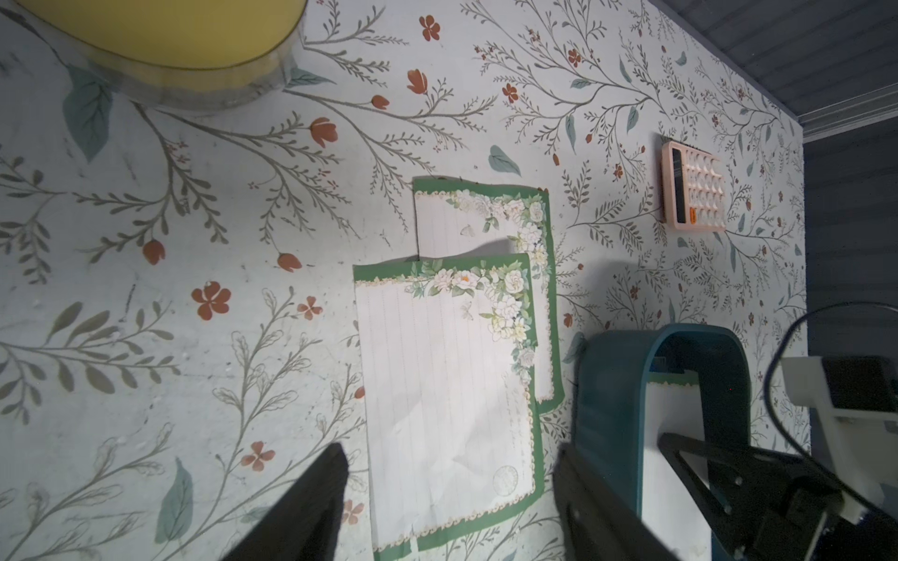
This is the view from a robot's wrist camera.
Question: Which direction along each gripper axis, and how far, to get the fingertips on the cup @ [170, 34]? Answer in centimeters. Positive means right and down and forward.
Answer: [-9.1, -10.9, 6.4]

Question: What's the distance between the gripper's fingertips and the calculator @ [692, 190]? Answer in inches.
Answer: 15.4

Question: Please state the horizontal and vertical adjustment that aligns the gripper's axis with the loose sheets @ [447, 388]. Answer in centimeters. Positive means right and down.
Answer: [-0.1, 6.9]

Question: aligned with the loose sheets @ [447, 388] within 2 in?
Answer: no

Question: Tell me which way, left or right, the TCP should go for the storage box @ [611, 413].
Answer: right

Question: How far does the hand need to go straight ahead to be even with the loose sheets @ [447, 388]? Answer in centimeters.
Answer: 9.6

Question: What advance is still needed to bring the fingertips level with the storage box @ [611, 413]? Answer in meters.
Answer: 0.100

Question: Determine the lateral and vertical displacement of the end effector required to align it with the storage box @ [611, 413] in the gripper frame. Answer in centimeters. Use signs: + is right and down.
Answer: [11.8, 9.5]

